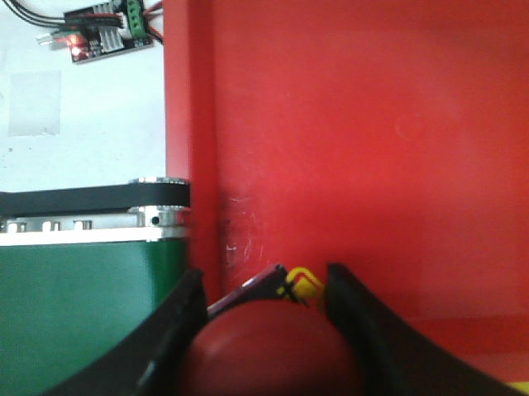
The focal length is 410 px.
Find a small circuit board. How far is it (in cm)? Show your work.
Pixel: (91, 43)
Opposite edges: (62, 41), (143, 20)
Apparent span = √((143 − 62)² + (41 − 20)²) = 84 px
Real span ≈ 5.3 cm
Distance from the camera = focal length × real span / apparent span = 410 × 5.3 / 84 = 25.9 cm
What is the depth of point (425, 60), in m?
0.25
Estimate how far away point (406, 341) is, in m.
0.07
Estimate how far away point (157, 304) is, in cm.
16.4
